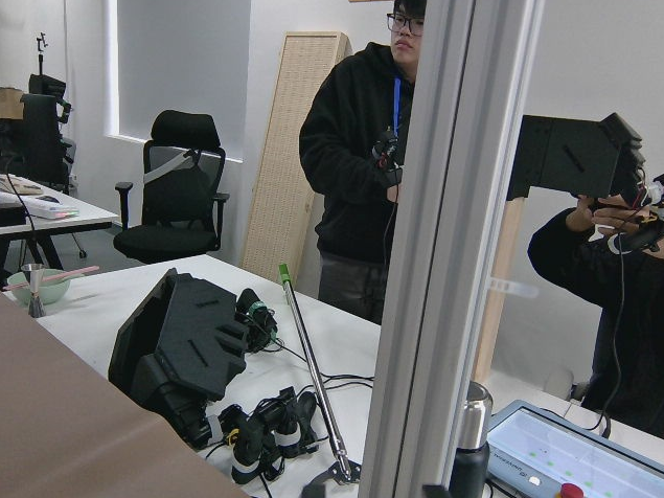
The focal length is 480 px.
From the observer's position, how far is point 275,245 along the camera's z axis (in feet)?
8.917

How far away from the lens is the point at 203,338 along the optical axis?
31.50 inches

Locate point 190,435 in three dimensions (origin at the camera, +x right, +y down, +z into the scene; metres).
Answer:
(-0.210, 0.278, 0.722)

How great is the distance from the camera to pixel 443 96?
0.294 m

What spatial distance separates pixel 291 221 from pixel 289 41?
99.8 centimetres

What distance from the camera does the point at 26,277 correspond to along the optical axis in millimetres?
1078

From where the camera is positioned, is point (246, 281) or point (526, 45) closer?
point (526, 45)

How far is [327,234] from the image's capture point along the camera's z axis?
144.0cm

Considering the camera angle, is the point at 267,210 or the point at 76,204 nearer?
the point at 76,204

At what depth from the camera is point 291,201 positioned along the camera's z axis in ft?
8.748

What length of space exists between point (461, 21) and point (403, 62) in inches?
39.78

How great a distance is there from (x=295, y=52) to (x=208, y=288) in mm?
2098

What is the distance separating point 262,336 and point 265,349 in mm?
41

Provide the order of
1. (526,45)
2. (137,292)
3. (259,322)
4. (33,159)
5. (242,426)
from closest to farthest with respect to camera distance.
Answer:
(526,45)
(242,426)
(259,322)
(137,292)
(33,159)

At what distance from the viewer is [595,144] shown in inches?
30.49

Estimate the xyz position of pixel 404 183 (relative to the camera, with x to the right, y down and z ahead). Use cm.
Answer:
(4.8, -4.3, 32.0)

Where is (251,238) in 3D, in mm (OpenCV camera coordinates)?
(-467, -64, 2805)

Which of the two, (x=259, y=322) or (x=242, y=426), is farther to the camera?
(x=259, y=322)

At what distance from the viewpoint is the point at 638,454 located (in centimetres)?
78.4

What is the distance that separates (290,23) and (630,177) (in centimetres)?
238.8

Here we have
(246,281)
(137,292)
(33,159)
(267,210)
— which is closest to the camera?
(137,292)

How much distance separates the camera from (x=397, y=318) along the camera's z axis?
339 millimetres

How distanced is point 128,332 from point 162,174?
2.434 metres
